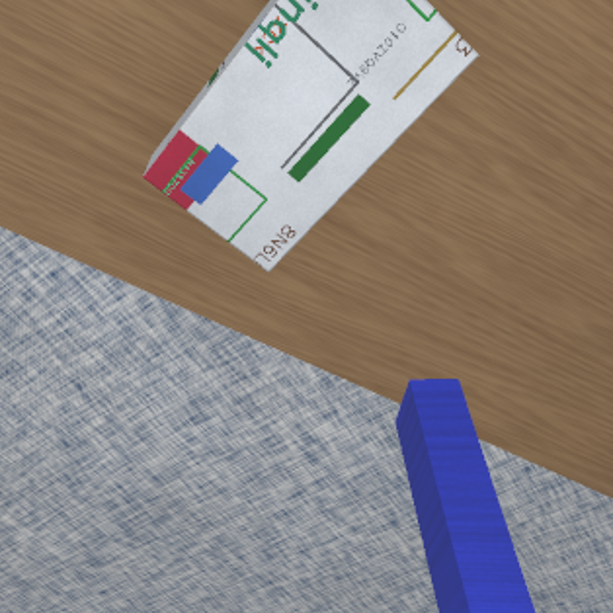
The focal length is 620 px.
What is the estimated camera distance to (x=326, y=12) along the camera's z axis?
191 millimetres

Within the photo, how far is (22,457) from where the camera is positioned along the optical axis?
310 mm

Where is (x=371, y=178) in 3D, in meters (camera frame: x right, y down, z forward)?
(0.024, -0.049, 0.247)

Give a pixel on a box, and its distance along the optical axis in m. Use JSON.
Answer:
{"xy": [309, 96], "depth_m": 0.203}

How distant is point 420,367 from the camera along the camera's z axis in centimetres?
29.7

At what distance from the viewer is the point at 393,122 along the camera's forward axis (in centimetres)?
21.0

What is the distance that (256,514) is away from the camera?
1.127ft

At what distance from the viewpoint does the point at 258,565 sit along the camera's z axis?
366 mm

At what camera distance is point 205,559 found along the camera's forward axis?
361mm

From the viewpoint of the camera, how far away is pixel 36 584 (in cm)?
36.5
